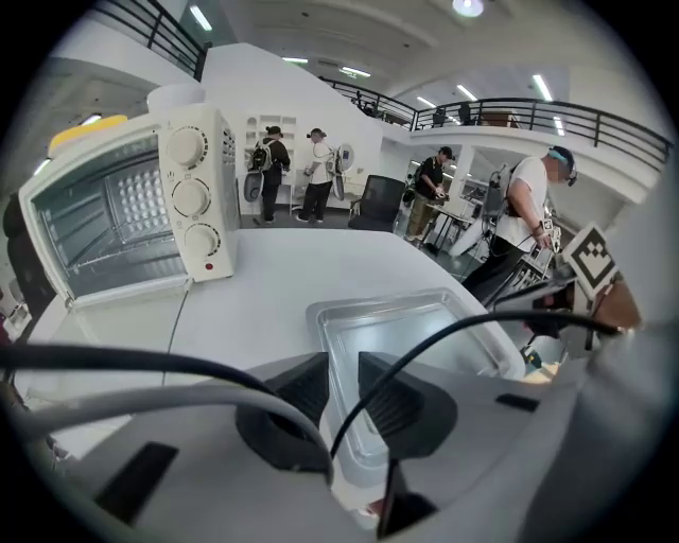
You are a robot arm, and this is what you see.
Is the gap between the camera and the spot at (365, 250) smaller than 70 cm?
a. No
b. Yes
b.
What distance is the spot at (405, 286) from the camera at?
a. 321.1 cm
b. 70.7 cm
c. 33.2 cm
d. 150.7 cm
c.
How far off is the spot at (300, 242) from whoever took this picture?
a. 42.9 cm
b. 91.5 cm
a.
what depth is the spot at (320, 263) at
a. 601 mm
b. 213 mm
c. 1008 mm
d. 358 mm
d.
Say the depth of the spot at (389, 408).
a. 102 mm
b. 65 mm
b.
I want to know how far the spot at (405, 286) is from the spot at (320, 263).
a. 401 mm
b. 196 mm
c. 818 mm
b.
